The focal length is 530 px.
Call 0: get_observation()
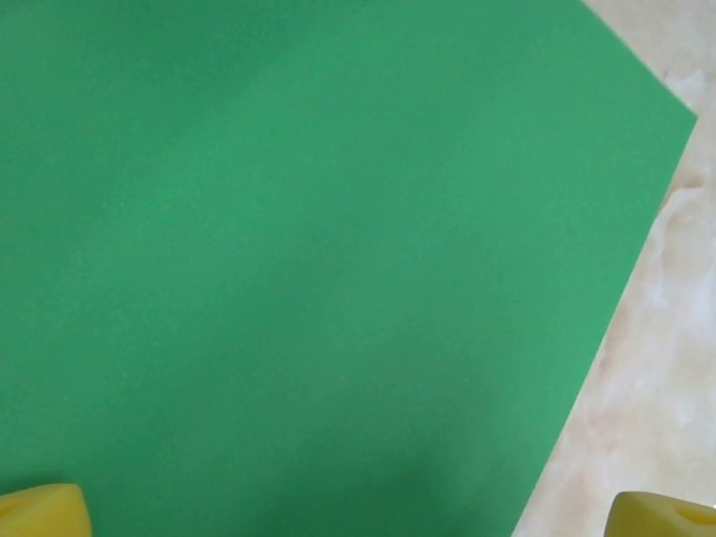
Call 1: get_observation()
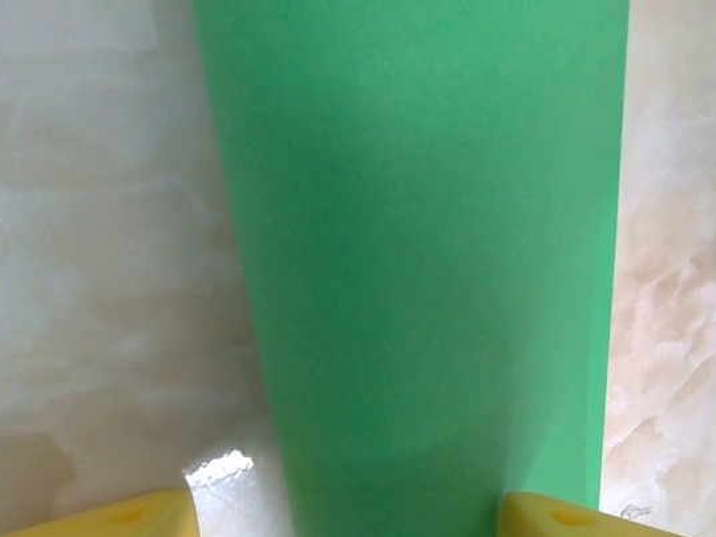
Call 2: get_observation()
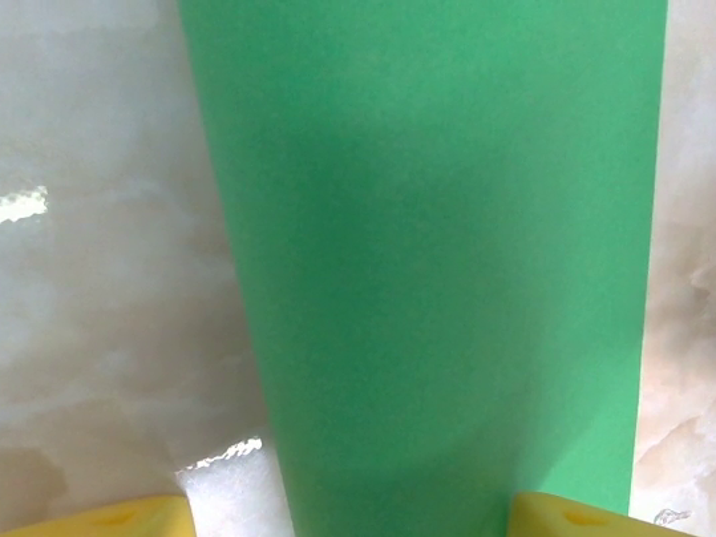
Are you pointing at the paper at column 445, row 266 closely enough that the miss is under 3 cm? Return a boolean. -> false
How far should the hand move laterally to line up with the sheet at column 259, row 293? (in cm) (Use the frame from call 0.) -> left 1.9 cm
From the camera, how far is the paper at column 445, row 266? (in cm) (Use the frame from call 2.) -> 8.6 cm
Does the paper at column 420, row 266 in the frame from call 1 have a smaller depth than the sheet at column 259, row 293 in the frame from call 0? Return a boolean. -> true
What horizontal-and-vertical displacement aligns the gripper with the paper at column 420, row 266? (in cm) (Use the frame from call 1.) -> right 1.1 cm, up 4.3 cm
